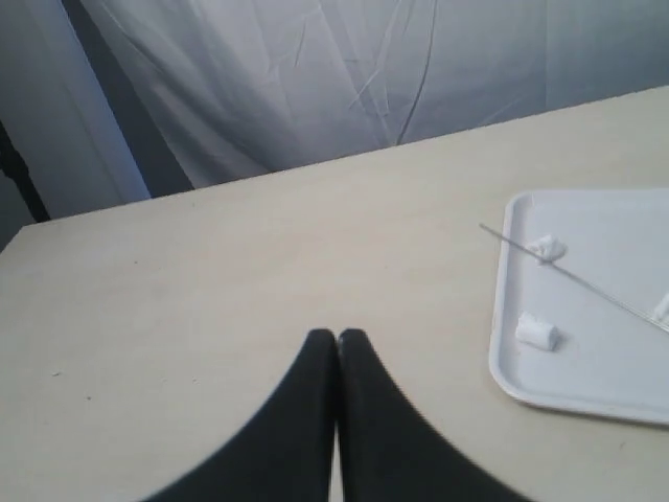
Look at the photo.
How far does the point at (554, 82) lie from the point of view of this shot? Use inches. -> ~31.6 inches
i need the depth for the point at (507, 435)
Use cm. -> ~32.4 centimetres
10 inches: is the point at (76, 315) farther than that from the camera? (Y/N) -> Y
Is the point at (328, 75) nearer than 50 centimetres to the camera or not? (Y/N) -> N
